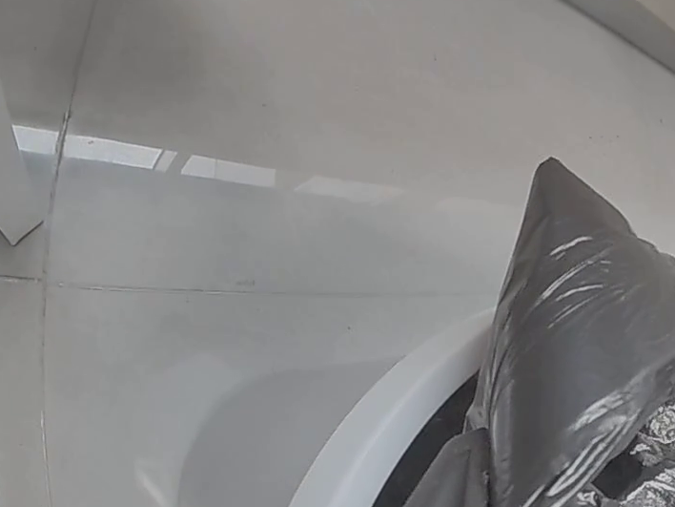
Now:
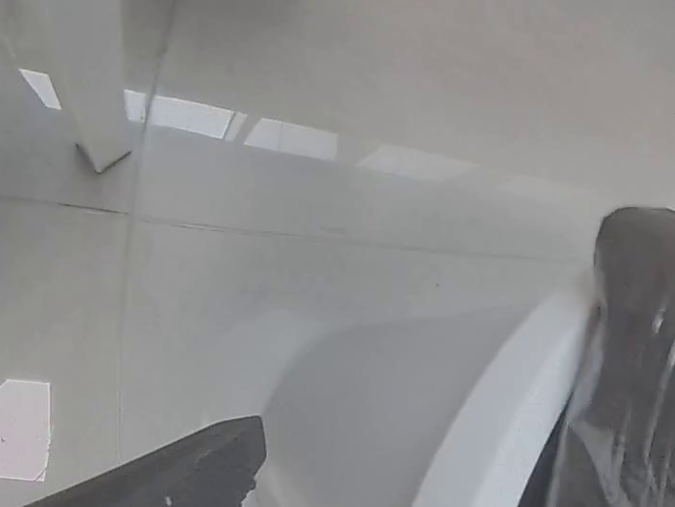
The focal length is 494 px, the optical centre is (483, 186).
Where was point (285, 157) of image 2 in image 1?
[194, 213]
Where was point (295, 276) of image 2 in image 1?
[209, 330]
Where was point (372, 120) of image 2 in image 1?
[279, 171]
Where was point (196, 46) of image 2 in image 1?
[103, 108]
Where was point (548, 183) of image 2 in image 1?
[461, 219]
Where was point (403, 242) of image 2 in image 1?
[315, 288]
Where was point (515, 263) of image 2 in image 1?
[430, 300]
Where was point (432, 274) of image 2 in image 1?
[346, 318]
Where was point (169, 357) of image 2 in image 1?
[93, 416]
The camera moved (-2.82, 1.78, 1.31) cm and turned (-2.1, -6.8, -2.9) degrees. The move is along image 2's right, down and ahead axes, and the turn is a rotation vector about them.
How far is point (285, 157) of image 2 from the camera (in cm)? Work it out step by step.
Same point in image 1: (194, 213)
Lens distortion: too large to triangulate
Depth: about 32.2 cm
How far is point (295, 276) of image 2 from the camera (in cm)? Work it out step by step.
Same point in image 1: (209, 330)
Lens distortion: too large to triangulate
Depth: about 30.9 cm
